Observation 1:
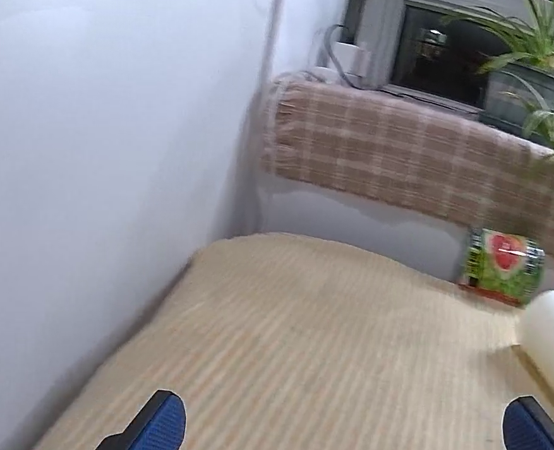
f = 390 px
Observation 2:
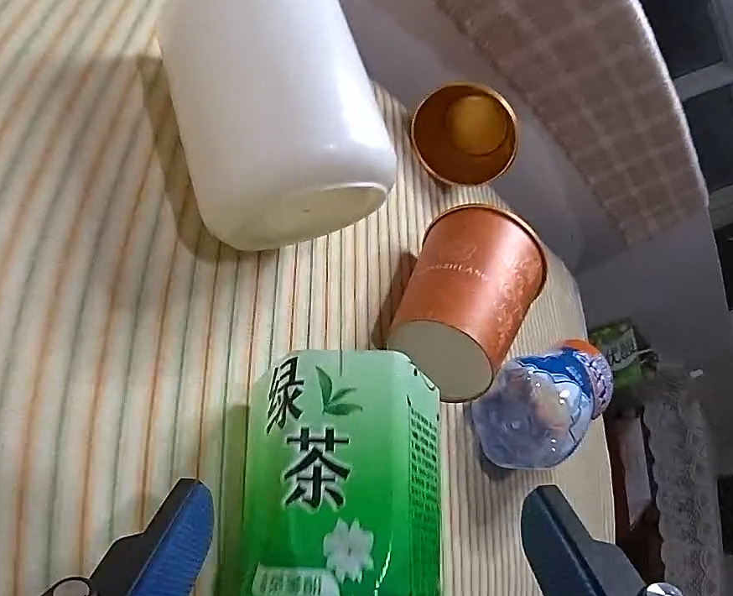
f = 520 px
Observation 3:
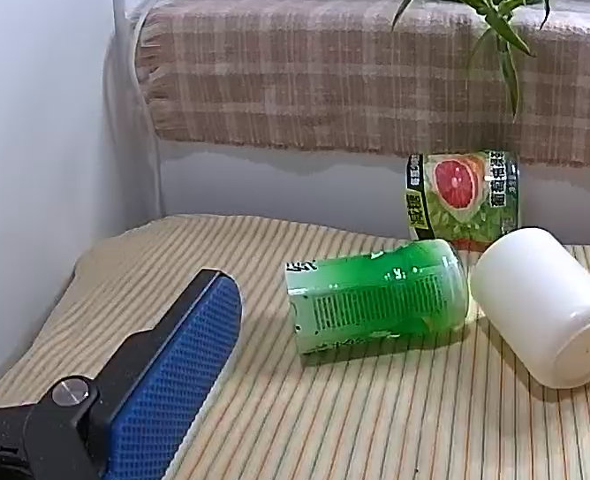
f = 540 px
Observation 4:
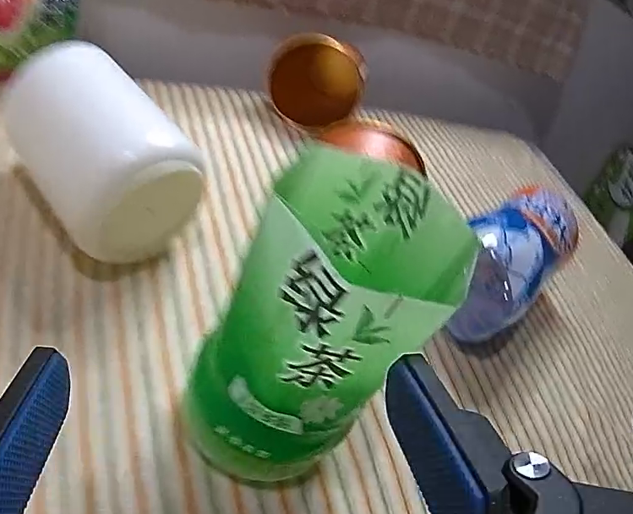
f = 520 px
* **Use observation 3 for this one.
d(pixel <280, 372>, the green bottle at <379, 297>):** 8.4 cm
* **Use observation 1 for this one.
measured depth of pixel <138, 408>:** 22.8 cm
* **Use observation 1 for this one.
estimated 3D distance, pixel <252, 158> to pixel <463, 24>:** 96.2 cm
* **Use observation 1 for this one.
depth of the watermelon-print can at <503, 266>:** 39.5 cm
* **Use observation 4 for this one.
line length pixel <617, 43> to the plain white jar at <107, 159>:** 68.1 cm
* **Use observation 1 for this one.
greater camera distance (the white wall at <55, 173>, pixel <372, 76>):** Pixel <372, 76>
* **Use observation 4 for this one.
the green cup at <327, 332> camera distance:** 12.7 cm
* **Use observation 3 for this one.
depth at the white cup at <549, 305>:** 29.4 cm
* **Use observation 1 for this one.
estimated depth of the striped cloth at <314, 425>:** 23.3 cm
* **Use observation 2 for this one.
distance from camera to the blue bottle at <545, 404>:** 25.4 cm
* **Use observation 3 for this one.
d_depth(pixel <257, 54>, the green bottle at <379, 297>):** 14.2 cm
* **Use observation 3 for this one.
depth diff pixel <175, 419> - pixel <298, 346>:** -26.0 cm
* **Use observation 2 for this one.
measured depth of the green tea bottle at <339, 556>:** 11.7 cm
